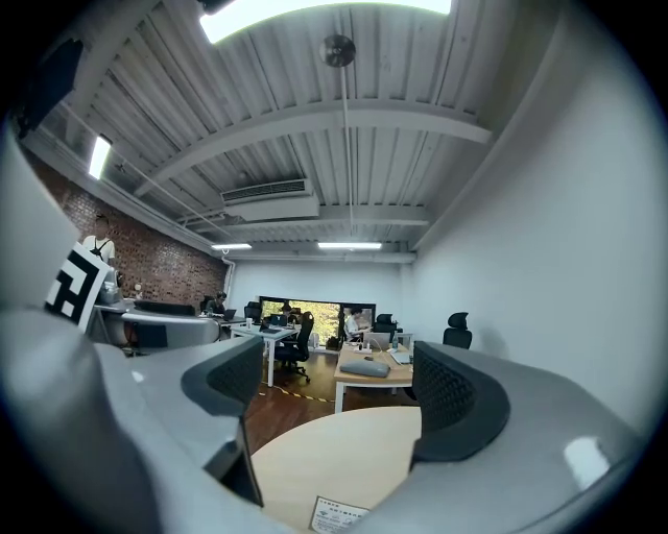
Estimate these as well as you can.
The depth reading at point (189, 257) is 3.31 m.
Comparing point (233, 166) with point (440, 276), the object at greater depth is point (440, 276).
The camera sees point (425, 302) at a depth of 2.77 m.
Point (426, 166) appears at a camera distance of 1.65 m.
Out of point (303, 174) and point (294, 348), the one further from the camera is point (294, 348).
